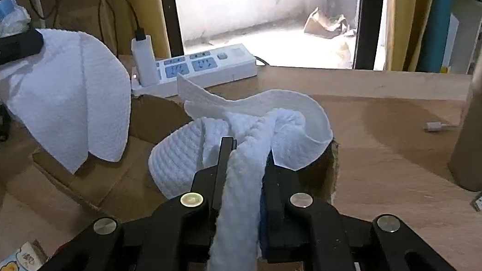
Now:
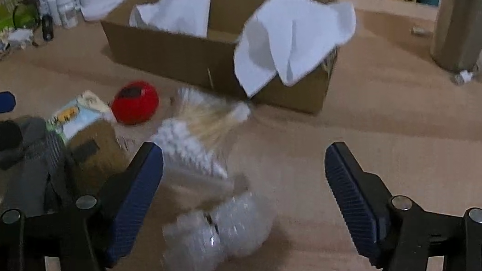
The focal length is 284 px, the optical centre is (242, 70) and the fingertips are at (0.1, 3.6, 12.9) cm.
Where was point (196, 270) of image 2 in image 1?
out of view
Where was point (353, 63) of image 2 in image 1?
[347, 200]
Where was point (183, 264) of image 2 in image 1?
out of view
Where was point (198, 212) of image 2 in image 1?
out of view
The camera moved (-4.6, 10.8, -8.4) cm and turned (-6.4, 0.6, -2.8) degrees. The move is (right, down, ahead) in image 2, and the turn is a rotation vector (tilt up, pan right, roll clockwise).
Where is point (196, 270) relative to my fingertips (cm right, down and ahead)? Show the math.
In image 1: out of view, so can't triangulate
Depth ≈ 12.2 cm
Right of the camera ≈ -2.5 cm
Down from the camera ≈ 10.7 cm
Offset = (right, down, depth) − fingertips = (-2.5, 10.7, 12.2) − (0.1, 3.6, 12.9) = (-2.6, 7.1, -0.7) cm
Between the fingers? no
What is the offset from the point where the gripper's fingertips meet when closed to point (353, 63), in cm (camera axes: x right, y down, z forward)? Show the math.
In image 1: (347, 200)
Lens distortion: too large to triangulate
Depth ≈ 32.7 cm
Right of the camera ≈ 13.5 cm
Down from the camera ≈ -0.8 cm
Offset = (right, down, depth) − fingertips = (13.5, -0.8, 32.7) − (0.1, 3.6, 12.9) = (13.4, -4.4, 19.8) cm
Between the fingers? no
